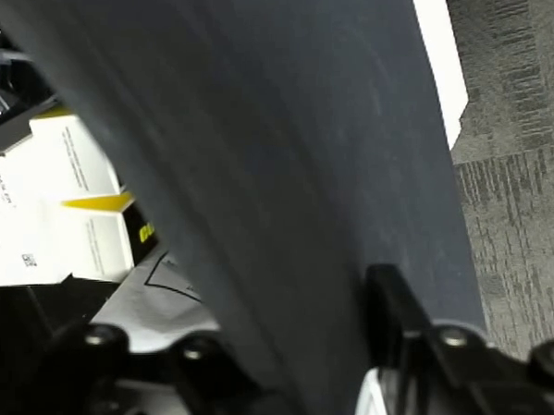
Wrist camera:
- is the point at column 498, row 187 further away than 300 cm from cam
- No.
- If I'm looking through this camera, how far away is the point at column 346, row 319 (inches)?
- The depth is 6.0 in.
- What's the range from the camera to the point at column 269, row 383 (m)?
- I'd estimate 0.116 m.
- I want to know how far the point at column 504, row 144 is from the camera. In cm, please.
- Close to 138.3 cm.
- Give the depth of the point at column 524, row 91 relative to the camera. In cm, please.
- About 132.4 cm from the camera.
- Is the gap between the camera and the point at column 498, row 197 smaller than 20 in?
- No.
